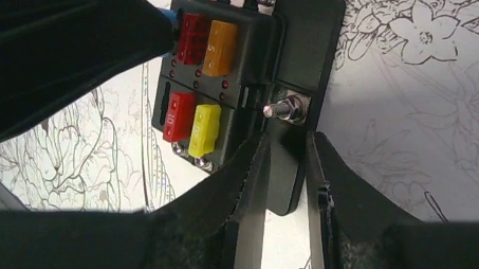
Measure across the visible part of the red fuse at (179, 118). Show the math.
Real size ≈ 1.9 cm
Endpoints: (175, 141), (185, 93)
Apparent size = √((185 − 175)² + (141 − 93)²) = 49 px
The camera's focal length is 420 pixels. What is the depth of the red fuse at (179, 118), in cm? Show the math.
Distance = focal length × real size ÷ apparent size = 420 × 1.9 ÷ 49 = 16.3 cm
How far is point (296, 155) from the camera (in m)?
0.15
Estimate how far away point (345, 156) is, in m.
0.15
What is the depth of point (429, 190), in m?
0.13
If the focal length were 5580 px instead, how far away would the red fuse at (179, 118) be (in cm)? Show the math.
Distance = focal length × real size ÷ apparent size = 5580 × 1.9 ÷ 49 = 216.4 cm
